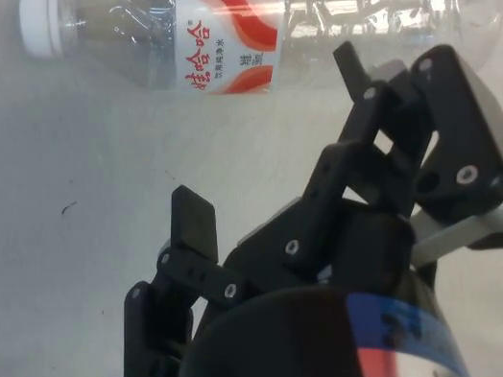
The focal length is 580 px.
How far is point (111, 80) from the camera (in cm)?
34.7
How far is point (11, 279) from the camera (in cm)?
46.7
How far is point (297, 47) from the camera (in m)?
0.271
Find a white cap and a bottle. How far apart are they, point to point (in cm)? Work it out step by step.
White cap: pixel (38, 7), depth ~ 27.3 cm
Bottle: pixel (194, 31), depth ~ 26.2 cm
Difference across the image ~ 7.3 cm
Depth difference = 27.3 - 26.2 = 1.1 cm
Total distance = sqrt(difference across the image**2 + depth difference**2) = sqrt(7.3**2 + 1.1**2) = 7.4 cm
